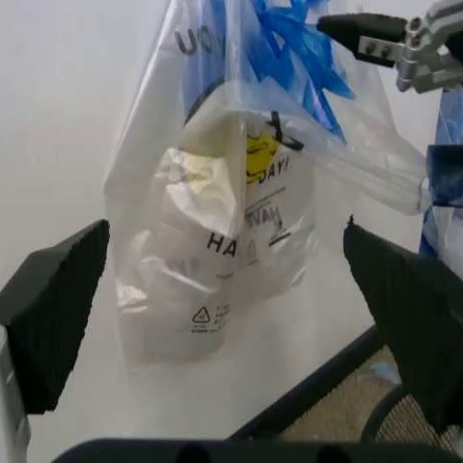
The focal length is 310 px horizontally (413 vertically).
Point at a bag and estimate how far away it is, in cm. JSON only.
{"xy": [250, 100], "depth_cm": 26.8}
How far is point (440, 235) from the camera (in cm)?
72.7
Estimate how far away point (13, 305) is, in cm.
7.9
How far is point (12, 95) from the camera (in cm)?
24.5
